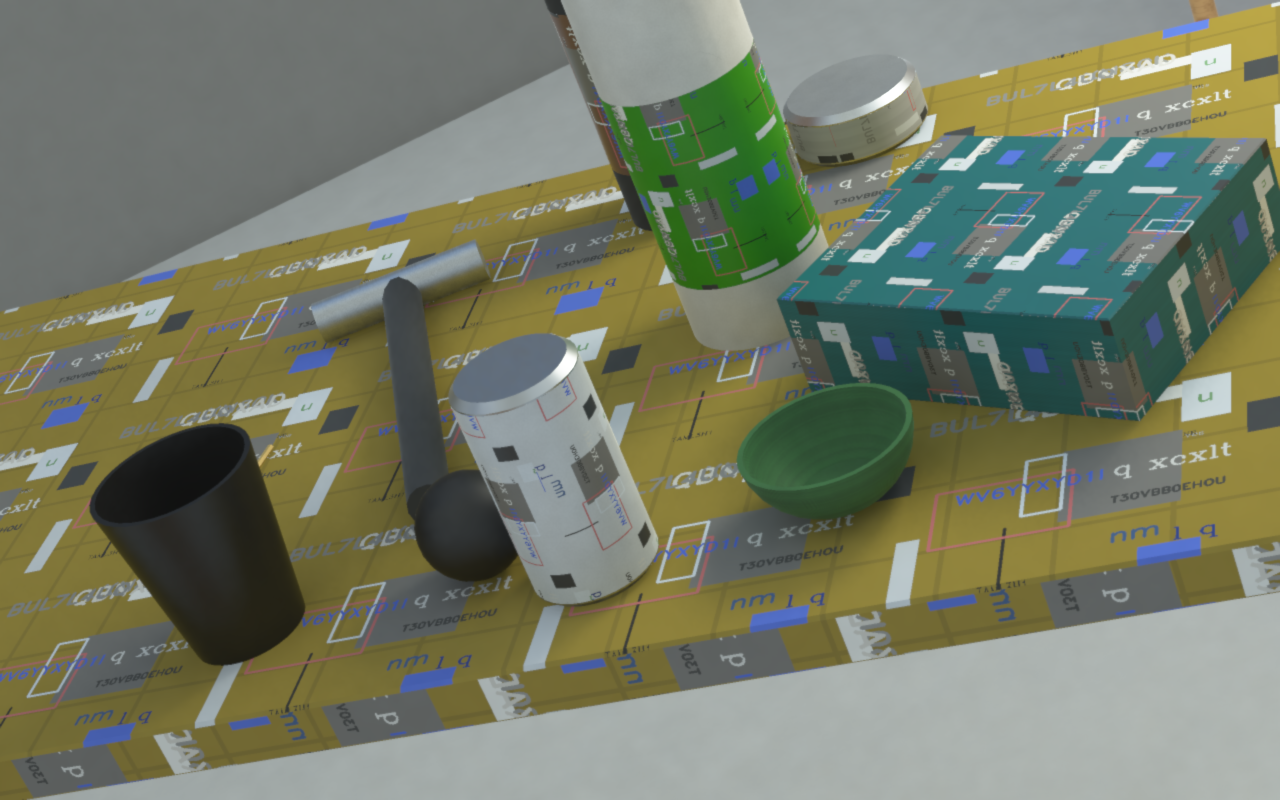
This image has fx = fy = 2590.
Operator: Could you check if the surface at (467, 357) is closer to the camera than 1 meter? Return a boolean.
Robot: False
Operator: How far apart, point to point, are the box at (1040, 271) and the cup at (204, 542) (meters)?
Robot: Approximately 0.43 meters
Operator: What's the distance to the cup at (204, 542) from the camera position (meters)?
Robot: Approximately 1.29 meters
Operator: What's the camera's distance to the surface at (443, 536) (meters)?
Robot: Approximately 1.28 meters
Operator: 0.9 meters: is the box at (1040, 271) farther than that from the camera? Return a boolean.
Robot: True
